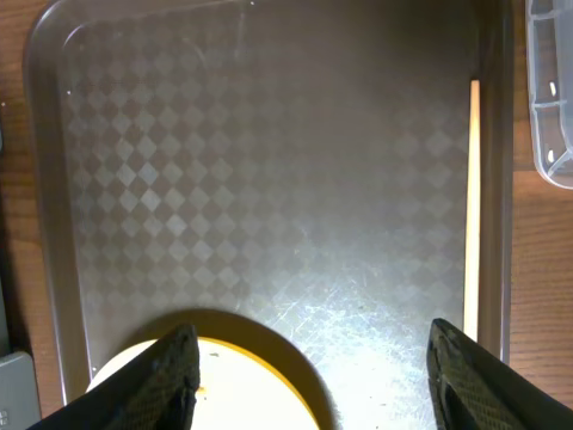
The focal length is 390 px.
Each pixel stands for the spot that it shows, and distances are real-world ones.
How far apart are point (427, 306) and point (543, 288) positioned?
66 mm

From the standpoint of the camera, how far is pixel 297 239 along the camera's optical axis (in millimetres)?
246

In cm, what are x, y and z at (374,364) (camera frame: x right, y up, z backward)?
(5.6, -9.5, -24.3)

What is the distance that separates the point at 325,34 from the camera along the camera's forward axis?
0.23 m

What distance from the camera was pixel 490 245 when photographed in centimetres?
21.7

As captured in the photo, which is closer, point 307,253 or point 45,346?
point 307,253

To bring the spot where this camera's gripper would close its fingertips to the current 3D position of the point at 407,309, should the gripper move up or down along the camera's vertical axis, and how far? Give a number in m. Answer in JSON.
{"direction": "down", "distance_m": 0.024}

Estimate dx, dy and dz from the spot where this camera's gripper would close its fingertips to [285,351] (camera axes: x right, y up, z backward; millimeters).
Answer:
(-5, -56, -163)

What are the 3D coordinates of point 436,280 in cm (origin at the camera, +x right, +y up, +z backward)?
(9.0, -3.9, -22.7)

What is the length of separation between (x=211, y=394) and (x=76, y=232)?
15.1 centimetres

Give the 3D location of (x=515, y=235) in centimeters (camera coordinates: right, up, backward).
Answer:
(13.1, -1.2, -21.5)

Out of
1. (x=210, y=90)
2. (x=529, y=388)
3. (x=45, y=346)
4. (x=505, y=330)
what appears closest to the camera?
(x=529, y=388)

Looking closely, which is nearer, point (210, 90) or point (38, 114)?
point (210, 90)

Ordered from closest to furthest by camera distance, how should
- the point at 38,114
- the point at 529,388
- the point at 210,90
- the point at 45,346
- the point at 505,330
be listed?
the point at 529,388
the point at 505,330
the point at 210,90
the point at 38,114
the point at 45,346

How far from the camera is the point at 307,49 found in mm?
230

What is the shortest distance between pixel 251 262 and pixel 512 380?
202mm

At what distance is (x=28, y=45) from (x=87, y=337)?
209 millimetres

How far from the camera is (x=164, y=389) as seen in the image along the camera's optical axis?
76 millimetres

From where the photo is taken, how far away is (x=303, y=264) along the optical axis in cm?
24.7

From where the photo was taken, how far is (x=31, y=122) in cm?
27.6

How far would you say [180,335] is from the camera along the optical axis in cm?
8.6

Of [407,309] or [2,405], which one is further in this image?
[2,405]

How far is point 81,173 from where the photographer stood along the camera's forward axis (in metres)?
0.28

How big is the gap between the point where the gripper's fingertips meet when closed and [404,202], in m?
0.15

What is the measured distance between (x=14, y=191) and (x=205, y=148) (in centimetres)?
15.9

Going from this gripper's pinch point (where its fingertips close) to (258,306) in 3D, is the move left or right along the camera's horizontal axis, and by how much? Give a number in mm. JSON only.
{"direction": "left", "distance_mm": 23}

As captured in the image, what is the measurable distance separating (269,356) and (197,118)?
16.4 cm
